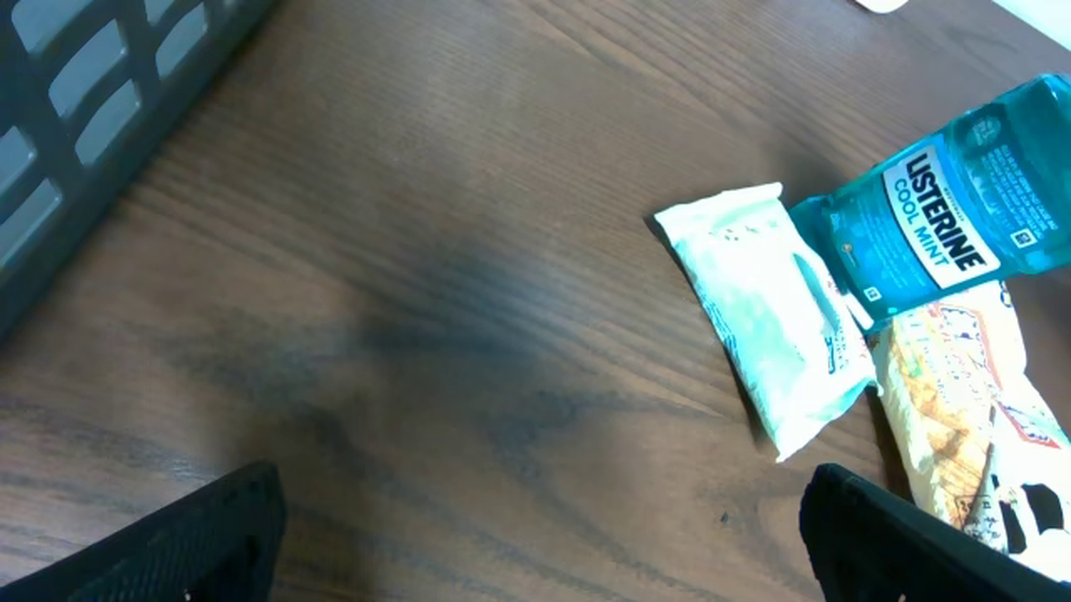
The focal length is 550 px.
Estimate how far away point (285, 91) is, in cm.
21.6
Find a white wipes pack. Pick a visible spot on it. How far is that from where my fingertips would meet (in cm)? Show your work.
Where the fingertips would meet: at (533, 494), depth ≈ 9.5 cm
White wipes pack: at (767, 293), depth ≈ 23.9 cm
Ahead = object depth - fingertip depth = 23.9 - 9.5 = 14.4 cm
Right of the fingertips ≈ 10.2 cm
Down from the fingertips ≈ -3.8 cm
Distance = √(ahead² + right² + down²) = √(14.4² + 10.2² + (-3.8)²) = 18.1 cm
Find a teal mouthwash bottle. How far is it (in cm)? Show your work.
Location: (949, 219)
Edge pixels: (924, 138), (996, 278)
Size in pixels = √((996 - 924)² + (278 - 138)²) = 157 px
Physical size ≈ 6.5 cm
Distance from the camera = focal length · physical size / size in pixels = 550 · 6.5 / 157 = 22.8 cm
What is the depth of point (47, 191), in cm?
13.5
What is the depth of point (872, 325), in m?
0.27
